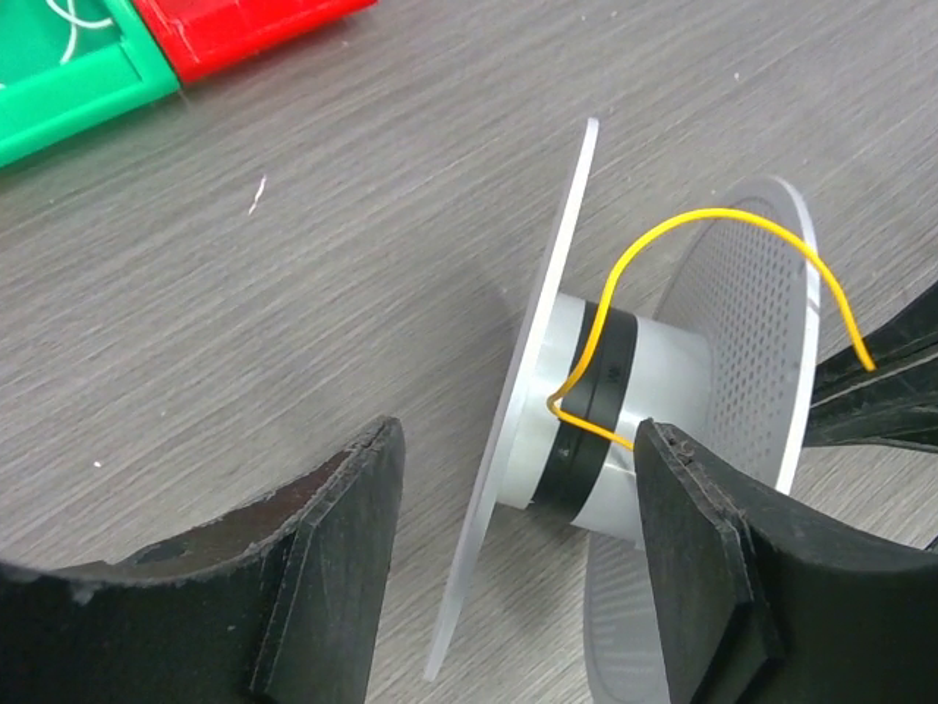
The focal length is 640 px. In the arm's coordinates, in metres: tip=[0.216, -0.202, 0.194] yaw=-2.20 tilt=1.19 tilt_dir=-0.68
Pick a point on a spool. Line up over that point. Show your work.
Spool: at (702, 367)
Spot straight below the gripper: (508, 464)
Error right in the image ≈ 0.058 m
Error up in the image ≈ 0.029 m
Image right, in the arm's axes = (cos(yaw), sin(yaw)) = (cos(-2.20), sin(-2.20)) = (-0.589, -0.808)
Image up, in the arm's axes = (-sin(yaw), cos(yaw)) = (0.808, -0.589)
Move = error right · image right + error up · image up = 0.058 · (-0.589, -0.808) + 0.029 · (0.808, -0.589) = (-0.011, -0.064) m
Goal = tip + move = (0.216, -0.202) + (-0.011, -0.064) = (0.205, -0.266) m
Distance to move = √((-0.011)² + (-0.064)²) = 0.065 m
Already lined up (within 0.02 m)? 0.065 ≥ 0.02, so no
